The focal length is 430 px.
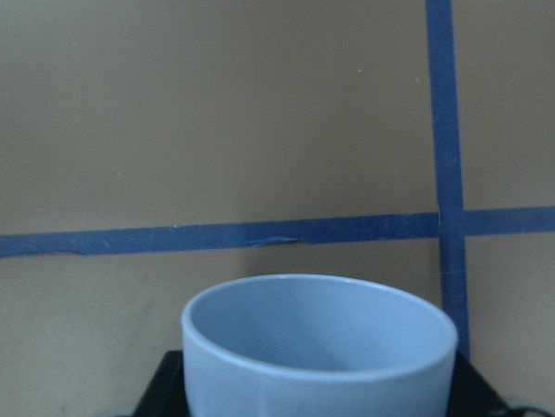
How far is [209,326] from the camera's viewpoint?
139 mm

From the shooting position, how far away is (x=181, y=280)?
17.1 centimetres

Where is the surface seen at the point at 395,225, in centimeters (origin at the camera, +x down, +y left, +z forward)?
(0.6, -4.6, 16.8)

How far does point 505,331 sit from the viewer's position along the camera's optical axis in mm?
168

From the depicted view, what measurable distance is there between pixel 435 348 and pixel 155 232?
0.11 m

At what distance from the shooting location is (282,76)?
167 mm

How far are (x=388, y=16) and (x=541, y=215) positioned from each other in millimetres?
96

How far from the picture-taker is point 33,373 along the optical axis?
6.84 inches

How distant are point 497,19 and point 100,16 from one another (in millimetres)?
153

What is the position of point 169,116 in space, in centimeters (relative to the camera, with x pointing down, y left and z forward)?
(-3.6, 4.2, 16.9)

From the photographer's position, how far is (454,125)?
16.6cm

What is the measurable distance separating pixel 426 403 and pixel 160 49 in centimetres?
15.0

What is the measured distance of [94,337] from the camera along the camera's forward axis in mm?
173

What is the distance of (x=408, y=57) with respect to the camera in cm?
16.5

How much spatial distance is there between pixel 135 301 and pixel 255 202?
6.2 centimetres

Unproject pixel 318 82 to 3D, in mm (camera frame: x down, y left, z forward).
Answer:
(-48, -16, 167)

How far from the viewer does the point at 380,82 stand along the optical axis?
166 millimetres

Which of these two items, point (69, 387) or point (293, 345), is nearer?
point (293, 345)

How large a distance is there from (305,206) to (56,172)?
0.327ft
